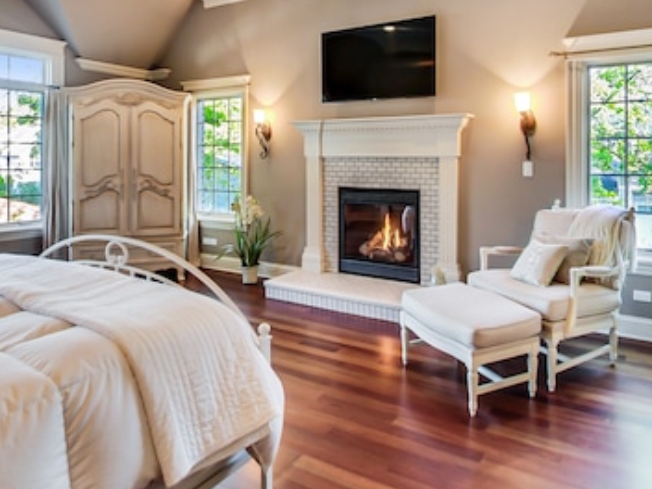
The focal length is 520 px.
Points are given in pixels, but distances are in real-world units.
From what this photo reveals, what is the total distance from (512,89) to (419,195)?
1226 mm

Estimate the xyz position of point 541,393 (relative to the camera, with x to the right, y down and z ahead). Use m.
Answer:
(1.28, 0.87, 3.07)

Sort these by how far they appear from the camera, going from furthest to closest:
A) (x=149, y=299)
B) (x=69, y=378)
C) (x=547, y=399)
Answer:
(x=547, y=399), (x=149, y=299), (x=69, y=378)

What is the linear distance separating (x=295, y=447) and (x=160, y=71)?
17.8 ft

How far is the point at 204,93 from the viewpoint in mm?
6201

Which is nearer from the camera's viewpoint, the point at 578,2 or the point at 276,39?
the point at 578,2

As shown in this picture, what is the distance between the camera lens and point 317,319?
177 inches

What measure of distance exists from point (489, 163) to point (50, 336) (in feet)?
12.1

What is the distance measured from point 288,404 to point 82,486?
5.35ft

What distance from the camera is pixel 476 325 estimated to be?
281 centimetres

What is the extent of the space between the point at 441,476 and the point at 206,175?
501cm

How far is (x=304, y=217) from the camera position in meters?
5.59

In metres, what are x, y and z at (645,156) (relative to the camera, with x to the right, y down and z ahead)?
(2.41, -0.67, 3.76)

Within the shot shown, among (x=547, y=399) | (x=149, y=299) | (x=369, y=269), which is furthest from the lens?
(x=369, y=269)

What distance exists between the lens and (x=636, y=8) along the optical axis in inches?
141

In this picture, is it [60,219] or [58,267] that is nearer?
[58,267]

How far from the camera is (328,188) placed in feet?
17.5

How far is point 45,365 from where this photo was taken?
144 centimetres

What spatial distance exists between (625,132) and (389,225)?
2.17 meters

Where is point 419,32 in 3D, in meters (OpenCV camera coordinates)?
(0.85, -1.93, 4.53)

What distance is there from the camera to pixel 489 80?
4277mm

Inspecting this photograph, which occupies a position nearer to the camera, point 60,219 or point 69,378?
point 69,378

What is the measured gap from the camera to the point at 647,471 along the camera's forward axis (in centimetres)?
228
